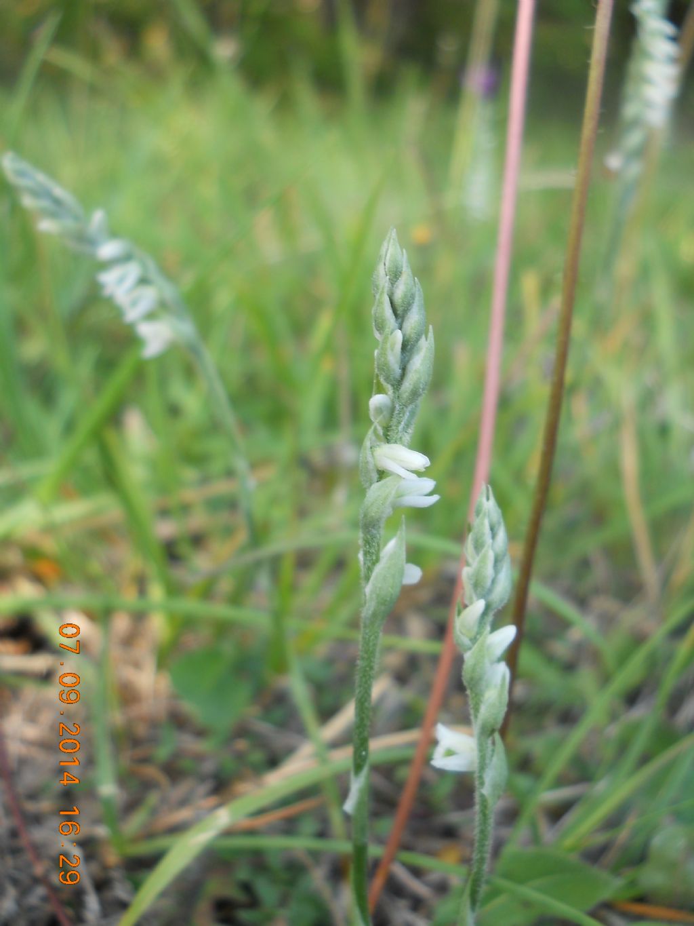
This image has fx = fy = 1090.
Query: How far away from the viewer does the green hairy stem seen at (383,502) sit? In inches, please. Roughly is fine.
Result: 7 inches
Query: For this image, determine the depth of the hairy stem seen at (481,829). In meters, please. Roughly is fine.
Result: 0.18 meters
